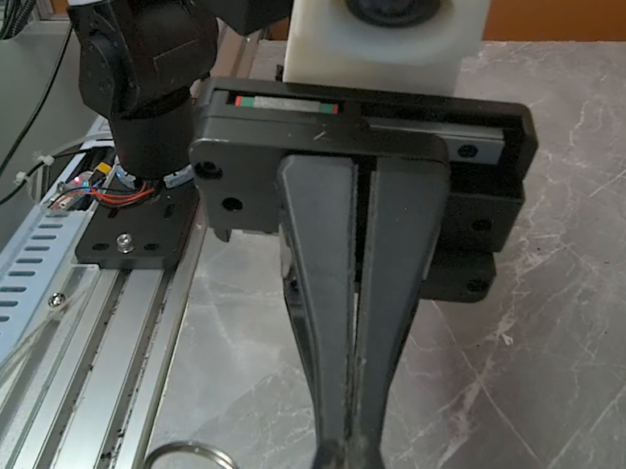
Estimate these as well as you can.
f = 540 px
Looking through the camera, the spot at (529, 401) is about 12 inches away.
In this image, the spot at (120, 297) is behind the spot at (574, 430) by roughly 3 inches.
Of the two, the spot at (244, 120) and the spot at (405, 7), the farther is the spot at (244, 120).
